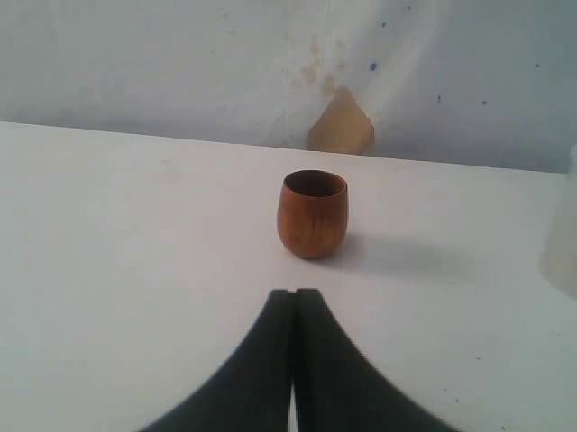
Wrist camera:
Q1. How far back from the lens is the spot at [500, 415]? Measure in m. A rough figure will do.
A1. Approximately 0.31 m

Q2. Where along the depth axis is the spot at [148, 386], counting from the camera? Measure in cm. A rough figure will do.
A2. Approximately 31 cm

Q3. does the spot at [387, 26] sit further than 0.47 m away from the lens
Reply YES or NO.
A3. YES

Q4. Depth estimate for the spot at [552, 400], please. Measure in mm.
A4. Approximately 321 mm

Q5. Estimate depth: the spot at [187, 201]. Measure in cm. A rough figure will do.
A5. Approximately 56 cm

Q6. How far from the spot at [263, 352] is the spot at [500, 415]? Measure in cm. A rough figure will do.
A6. Approximately 30 cm

